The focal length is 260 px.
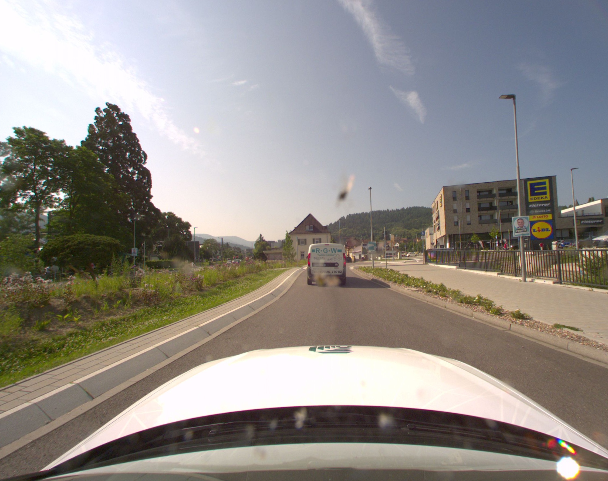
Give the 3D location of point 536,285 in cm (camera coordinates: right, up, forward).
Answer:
(859, -165, 889)

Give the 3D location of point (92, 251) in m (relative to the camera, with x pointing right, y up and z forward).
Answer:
(-7.29, -0.38, 9.84)

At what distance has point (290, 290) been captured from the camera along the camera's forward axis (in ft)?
31.7

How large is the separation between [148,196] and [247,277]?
143 feet

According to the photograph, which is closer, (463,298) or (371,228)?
(463,298)

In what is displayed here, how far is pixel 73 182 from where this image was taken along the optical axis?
37306 millimetres

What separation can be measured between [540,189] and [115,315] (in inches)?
1446

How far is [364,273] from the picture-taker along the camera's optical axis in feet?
50.1

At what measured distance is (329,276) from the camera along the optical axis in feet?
35.7

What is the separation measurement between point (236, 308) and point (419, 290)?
6167mm

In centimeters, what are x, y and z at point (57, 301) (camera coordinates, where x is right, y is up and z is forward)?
(-560, -139, 651)

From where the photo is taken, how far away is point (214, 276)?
1188 cm

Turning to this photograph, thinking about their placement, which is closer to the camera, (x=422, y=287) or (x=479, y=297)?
(x=479, y=297)

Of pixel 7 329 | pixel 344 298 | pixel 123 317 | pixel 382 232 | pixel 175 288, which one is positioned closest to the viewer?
pixel 7 329

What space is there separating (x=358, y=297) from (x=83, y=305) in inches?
279

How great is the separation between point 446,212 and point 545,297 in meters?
63.8

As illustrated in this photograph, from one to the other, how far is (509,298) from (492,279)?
206 inches

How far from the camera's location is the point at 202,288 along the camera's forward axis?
1039 centimetres

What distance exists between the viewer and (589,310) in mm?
5272

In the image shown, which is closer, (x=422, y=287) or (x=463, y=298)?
(x=463, y=298)

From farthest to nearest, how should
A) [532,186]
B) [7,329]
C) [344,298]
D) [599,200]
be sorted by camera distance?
[599,200]
[532,186]
[344,298]
[7,329]

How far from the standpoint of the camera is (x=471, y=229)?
199ft

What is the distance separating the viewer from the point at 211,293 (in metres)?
9.85
